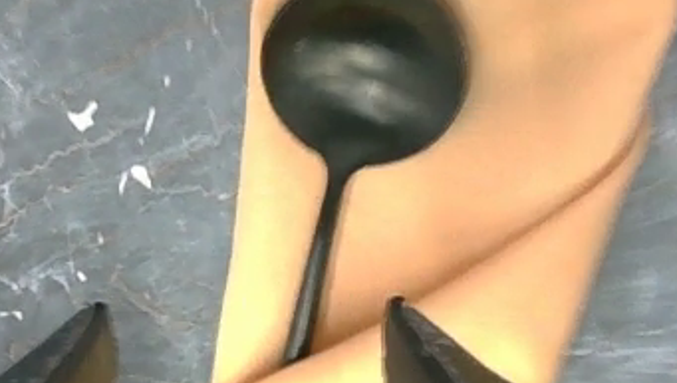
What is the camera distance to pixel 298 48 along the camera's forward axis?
0.201m

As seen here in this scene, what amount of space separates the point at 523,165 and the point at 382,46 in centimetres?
4.4

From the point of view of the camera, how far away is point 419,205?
21.9cm

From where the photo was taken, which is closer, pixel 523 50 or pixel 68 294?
pixel 523 50

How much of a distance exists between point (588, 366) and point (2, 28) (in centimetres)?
19.5

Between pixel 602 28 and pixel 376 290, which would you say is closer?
pixel 602 28

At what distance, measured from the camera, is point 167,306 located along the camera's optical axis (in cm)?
26.4

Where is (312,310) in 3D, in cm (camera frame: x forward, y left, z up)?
(23.3, 0.7, -3.2)

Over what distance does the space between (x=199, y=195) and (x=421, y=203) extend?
70mm

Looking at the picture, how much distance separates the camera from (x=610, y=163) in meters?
0.203

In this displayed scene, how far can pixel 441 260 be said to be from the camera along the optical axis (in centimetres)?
22.0

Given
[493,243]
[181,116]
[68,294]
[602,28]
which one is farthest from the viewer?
[68,294]

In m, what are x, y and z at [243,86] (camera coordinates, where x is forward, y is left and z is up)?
(0.239, 0.027, 0.029)

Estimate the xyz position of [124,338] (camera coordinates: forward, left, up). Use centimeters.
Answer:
(27.1, 7.0, -4.8)

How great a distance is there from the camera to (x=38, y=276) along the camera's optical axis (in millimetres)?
274

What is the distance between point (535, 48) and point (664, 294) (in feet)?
0.241

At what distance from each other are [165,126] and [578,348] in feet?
0.427

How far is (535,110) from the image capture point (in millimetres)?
204

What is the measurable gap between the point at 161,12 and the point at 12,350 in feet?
0.428

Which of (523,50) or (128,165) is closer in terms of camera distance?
(523,50)

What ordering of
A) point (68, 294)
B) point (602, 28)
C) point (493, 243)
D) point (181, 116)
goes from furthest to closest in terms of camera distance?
point (68, 294) → point (181, 116) → point (493, 243) → point (602, 28)

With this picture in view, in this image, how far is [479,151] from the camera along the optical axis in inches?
8.34

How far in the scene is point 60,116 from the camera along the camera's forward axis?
10.10 inches
